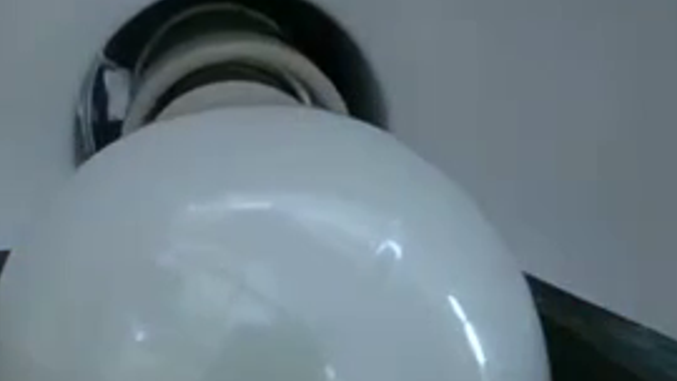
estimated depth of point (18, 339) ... 74 millimetres.
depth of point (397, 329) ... 76 millimetres.
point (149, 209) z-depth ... 75 millimetres.
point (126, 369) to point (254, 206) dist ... 19 millimetres.
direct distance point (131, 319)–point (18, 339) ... 12 millimetres.
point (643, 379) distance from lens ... 79 millimetres.
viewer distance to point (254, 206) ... 76 millimetres.
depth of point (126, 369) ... 72 millimetres.
